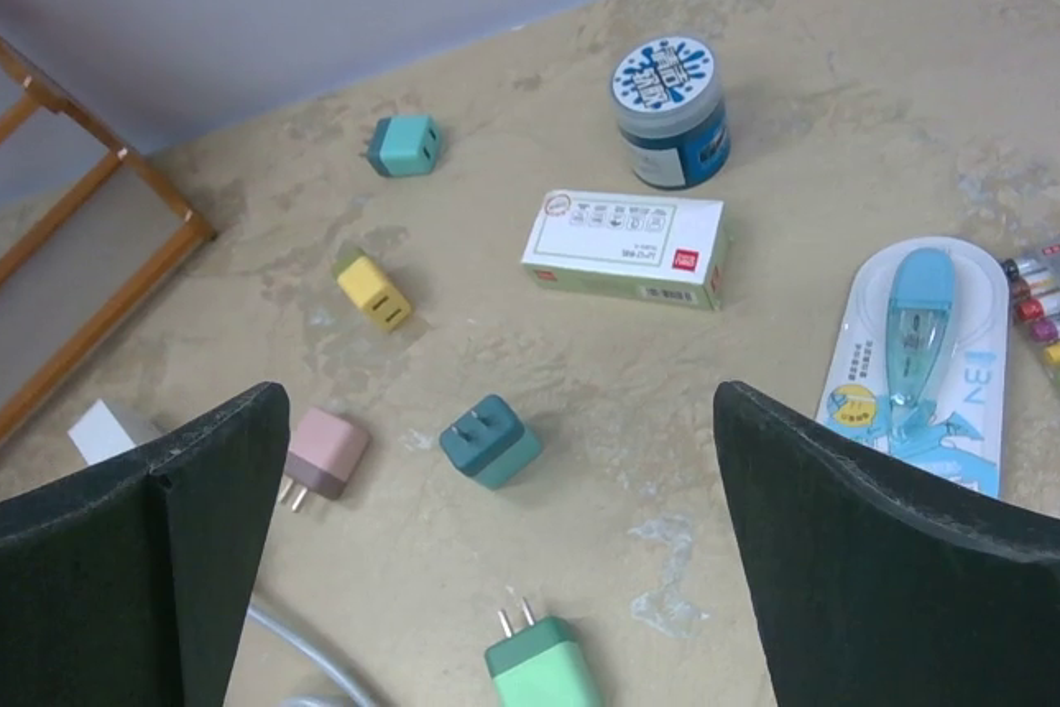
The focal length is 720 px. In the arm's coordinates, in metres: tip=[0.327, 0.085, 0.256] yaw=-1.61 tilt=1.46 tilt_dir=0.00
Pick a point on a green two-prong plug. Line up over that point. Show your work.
Green two-prong plug: pixel (536, 661)
Where the gripper would land: (690, 602)
Error right in the picture ≈ -0.069 m
Error up in the picture ≈ -0.026 m
Picture right, in the arm's axes = (cos(yaw), sin(yaw)) = (cos(-1.61), sin(-1.61)) = (-0.039, -0.999)
Picture up, in the arm's axes = (-sin(yaw), cos(yaw)) = (0.999, -0.039)
Move = error right * picture right + error up * picture up = -0.069 * (-0.039, -0.999) + (-0.026) * (0.999, -0.039) = (-0.023, 0.070) m
Goal = tip + move = (0.327, 0.085) + (-0.023, 0.070) = (0.304, 0.155) m
Length of the move = sqrt((-0.023)^2 + 0.070^2) = 0.074 m
Lined up already (within 0.02 m)? 0.074 >= 0.02, so no
